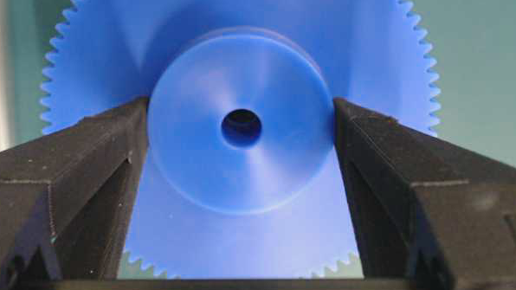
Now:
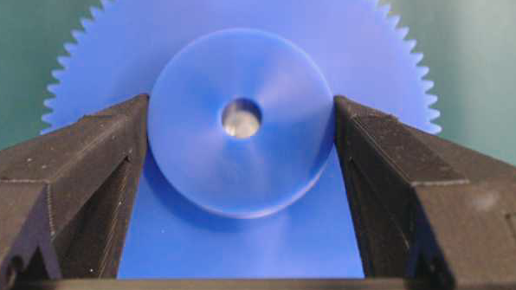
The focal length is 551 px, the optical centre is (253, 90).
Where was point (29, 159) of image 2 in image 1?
on the gripper
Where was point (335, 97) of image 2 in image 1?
moved
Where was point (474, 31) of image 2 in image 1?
out of view
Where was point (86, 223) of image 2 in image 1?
on the gripper
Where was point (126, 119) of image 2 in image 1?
moved
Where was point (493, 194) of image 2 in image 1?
on the gripper
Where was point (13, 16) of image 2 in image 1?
out of view
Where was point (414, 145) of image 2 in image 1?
on the gripper
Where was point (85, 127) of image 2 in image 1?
on the gripper
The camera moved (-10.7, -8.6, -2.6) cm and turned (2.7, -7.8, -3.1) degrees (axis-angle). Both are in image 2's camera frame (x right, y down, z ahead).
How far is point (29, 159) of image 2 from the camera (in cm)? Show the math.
Same point in image 1: it moves with the camera, so can't triangulate
Depth by eye ≈ 10.7 cm
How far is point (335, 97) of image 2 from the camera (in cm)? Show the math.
Same point in image 1: it moved, so can't triangulate
Depth by eye ≈ 14.7 cm
